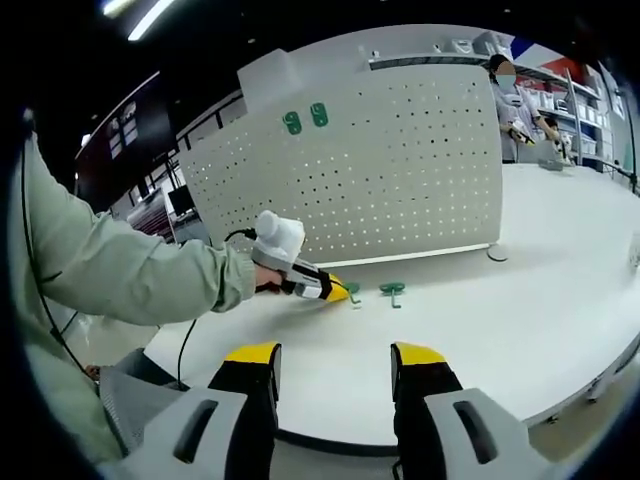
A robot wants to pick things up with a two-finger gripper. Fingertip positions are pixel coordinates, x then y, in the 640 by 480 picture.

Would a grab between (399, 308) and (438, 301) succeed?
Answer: No

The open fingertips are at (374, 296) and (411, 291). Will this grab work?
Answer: Yes

